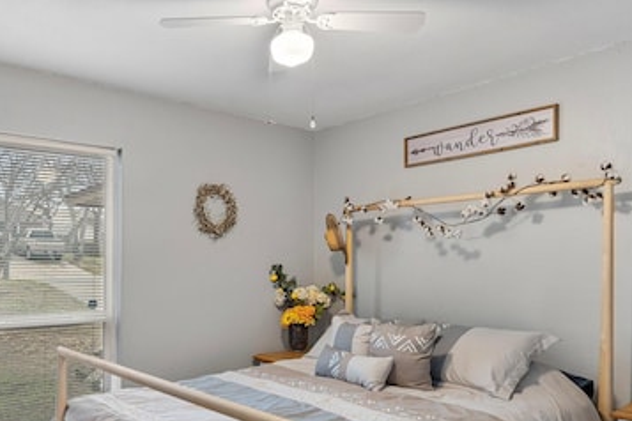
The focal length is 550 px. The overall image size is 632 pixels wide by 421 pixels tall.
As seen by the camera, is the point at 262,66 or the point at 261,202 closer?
the point at 262,66

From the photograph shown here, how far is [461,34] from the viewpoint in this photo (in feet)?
9.26

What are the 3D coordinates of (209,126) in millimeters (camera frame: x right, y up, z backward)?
(-758, 578, -3873)

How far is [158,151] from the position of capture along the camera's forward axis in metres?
3.56

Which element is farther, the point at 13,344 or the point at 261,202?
the point at 261,202

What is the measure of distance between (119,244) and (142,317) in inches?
19.1

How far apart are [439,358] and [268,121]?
2192 mm

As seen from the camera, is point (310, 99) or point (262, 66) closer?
point (262, 66)

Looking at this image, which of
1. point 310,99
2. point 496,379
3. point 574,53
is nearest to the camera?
point 496,379

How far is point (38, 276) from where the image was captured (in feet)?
9.85

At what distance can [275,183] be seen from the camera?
167 inches

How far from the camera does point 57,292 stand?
307 centimetres

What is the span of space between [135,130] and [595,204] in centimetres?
265

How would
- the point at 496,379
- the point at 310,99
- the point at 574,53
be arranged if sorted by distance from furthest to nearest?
the point at 310,99 → the point at 574,53 → the point at 496,379

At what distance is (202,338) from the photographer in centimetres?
365

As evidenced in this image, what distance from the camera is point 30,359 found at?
2.95 metres

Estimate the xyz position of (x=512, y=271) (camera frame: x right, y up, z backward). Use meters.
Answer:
(1.12, -0.37, -3.32)

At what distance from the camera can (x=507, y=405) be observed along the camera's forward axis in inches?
95.8

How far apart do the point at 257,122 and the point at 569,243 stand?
7.34 feet

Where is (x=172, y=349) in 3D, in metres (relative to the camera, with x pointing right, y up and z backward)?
(-0.95, -0.92, -3.47)

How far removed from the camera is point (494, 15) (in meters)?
2.64

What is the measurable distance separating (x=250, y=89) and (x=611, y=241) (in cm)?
213

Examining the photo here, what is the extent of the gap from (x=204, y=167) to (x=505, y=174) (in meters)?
1.91
